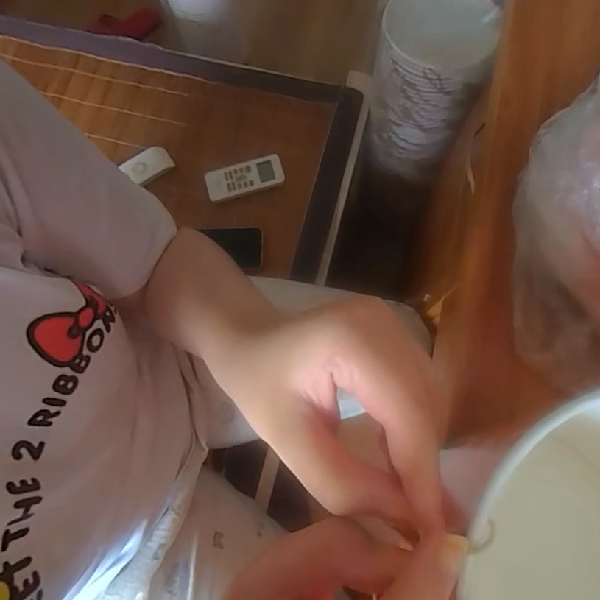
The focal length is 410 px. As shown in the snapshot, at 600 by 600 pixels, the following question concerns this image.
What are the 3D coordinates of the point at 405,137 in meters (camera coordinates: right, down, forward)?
(0.180, -0.278, 0.705)

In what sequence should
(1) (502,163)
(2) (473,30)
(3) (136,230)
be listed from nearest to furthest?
(3) (136,230) < (1) (502,163) < (2) (473,30)

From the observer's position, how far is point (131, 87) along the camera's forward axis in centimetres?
77.6

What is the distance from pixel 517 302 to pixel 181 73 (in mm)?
751

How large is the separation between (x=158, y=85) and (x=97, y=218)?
23.48 inches

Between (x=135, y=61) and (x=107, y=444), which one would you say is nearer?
(x=107, y=444)

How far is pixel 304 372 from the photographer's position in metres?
0.167

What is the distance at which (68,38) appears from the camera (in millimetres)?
812

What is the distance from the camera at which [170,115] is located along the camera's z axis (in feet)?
2.486

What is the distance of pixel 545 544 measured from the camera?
0.264 meters

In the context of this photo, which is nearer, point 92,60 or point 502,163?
point 502,163

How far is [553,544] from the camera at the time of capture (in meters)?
0.261

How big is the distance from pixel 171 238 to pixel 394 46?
0.459 metres

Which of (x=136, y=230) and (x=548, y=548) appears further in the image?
(x=136, y=230)

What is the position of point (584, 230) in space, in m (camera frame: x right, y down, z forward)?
(0.163, -0.040, 0.235)

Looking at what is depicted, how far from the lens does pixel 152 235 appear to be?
1.128ft

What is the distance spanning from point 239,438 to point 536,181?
1.400ft

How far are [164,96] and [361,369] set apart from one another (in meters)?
0.779

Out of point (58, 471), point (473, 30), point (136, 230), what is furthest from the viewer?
point (473, 30)

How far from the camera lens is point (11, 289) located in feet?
0.743

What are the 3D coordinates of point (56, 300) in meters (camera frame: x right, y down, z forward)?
(-0.148, 0.000, 0.253)

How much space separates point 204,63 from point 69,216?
2.121 feet

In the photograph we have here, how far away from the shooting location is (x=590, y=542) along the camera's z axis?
25.1 cm
